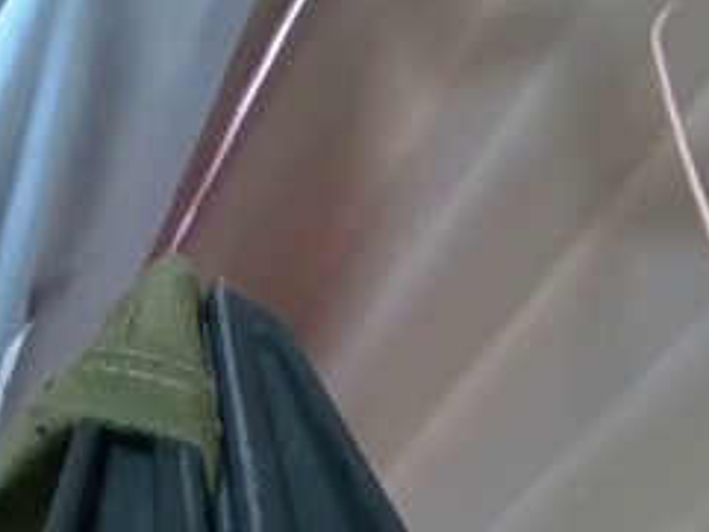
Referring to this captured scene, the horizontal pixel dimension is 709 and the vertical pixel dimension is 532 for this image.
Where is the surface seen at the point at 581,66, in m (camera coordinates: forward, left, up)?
(0.622, -0.128, 0.117)

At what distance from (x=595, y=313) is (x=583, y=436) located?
0.307 ft

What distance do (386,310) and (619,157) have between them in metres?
0.189

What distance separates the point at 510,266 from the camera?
2.230 feet

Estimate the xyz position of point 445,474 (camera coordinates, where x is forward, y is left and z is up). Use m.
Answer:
(0.757, -0.068, -0.162)

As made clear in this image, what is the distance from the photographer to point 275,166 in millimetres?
720

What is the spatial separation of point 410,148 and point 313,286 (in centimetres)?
13.3

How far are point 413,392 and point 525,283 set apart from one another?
0.123m

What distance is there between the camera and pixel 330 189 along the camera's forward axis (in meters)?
0.710

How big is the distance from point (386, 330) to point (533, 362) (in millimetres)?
105

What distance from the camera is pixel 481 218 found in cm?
67.6

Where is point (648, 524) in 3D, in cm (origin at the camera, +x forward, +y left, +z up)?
(70.8, -19.9, -18.2)

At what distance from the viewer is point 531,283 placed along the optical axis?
679mm

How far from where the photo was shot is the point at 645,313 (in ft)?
2.162

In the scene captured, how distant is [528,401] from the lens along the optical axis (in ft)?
2.326

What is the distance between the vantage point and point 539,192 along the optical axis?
25.91 inches

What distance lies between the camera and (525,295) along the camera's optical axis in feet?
2.244
